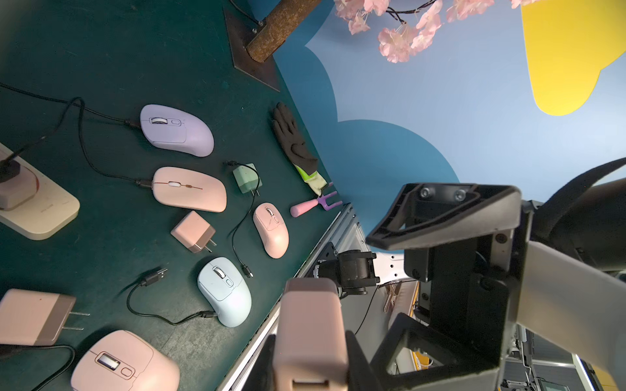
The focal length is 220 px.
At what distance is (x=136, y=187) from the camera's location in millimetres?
294

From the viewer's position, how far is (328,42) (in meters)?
0.587

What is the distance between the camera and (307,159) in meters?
0.594

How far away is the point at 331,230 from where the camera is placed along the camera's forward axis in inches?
24.94

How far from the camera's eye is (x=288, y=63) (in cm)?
64.6

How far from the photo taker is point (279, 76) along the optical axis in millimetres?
604

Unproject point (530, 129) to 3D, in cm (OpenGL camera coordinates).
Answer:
(51.5, 18.1, -50.7)

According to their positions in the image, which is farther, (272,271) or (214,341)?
(272,271)

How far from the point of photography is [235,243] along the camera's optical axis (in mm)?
391

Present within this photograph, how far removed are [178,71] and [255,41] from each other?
0.215m

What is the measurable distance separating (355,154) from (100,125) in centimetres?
59.3

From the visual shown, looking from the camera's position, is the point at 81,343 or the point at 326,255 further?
the point at 326,255

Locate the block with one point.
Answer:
[310,333]

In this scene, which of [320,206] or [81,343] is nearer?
[81,343]

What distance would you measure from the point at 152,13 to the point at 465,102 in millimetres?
664

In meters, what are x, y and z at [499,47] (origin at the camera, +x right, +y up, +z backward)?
(0.406, 0.331, -0.467)

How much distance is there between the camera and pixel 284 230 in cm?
44.5

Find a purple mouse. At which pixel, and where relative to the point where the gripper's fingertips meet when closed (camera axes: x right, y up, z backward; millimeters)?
(176, 131), offset (-196, 164, -229)

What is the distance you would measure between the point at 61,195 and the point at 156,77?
0.736 feet
